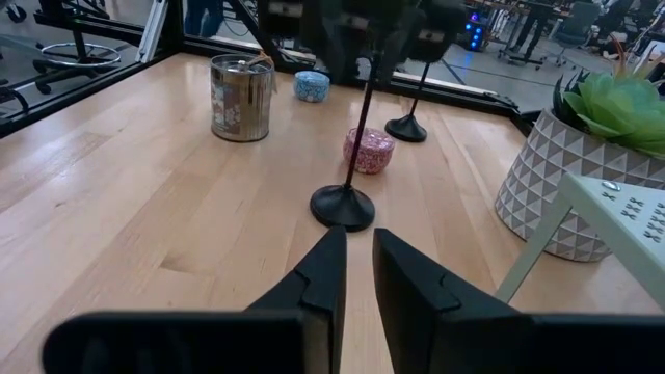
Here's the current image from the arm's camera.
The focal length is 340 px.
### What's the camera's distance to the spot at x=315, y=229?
That's 0.33 m.

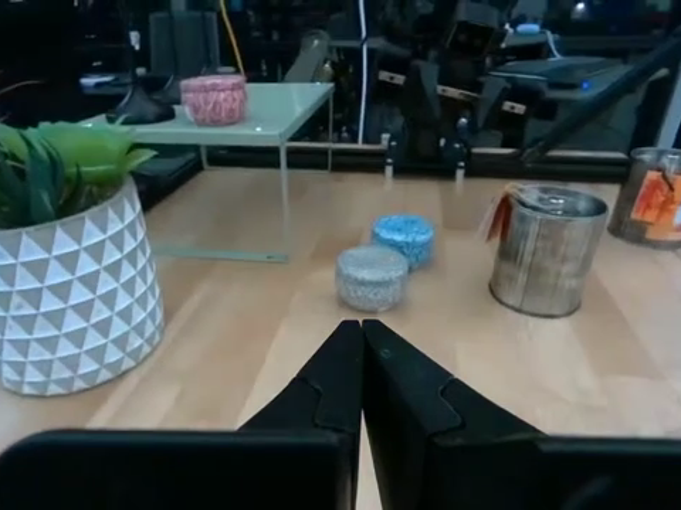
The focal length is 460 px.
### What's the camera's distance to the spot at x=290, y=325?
That's 0.37 m.

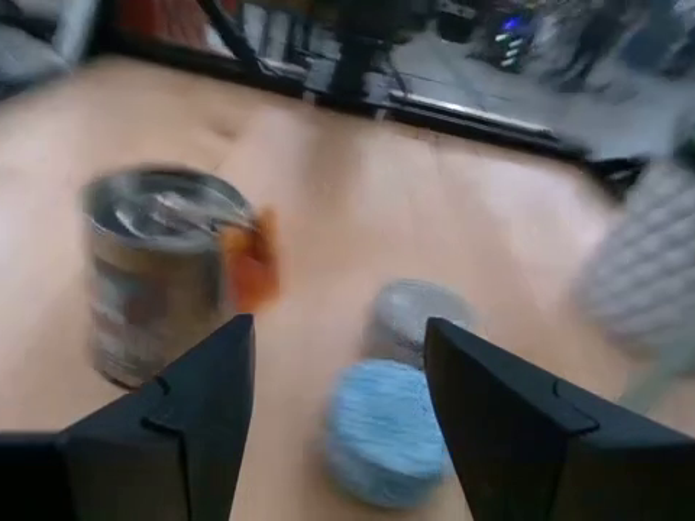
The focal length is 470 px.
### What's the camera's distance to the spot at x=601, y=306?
That's 0.39 m.

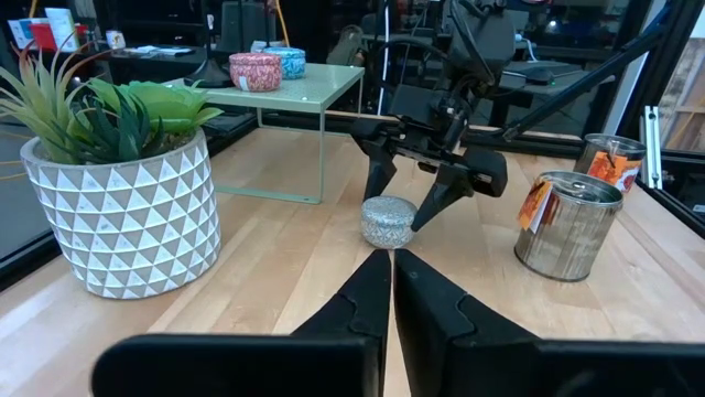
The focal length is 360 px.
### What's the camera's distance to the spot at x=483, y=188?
That's 0.39 m.

